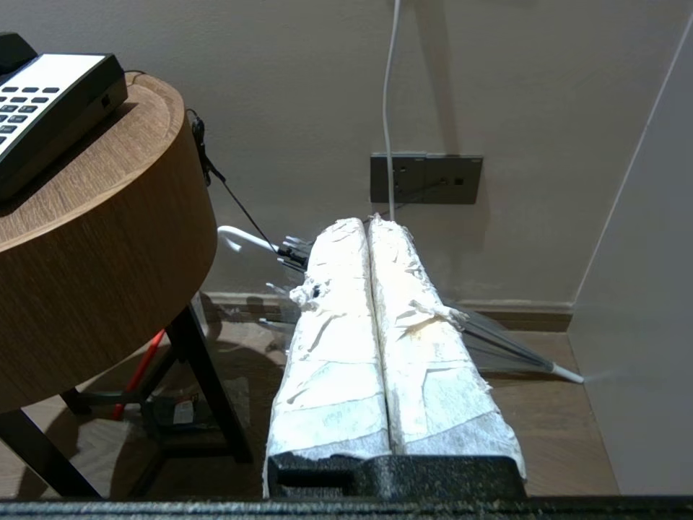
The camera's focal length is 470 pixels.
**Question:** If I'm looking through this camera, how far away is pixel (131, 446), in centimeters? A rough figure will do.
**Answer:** 84 cm

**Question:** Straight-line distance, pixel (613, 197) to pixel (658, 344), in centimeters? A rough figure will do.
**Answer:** 25 cm

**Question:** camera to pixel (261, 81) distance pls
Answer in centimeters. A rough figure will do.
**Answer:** 68 cm

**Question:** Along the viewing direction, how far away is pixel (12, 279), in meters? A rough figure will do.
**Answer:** 0.32 m

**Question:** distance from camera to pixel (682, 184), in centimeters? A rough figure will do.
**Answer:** 58 cm

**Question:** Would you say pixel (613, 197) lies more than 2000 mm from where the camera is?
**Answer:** Nope

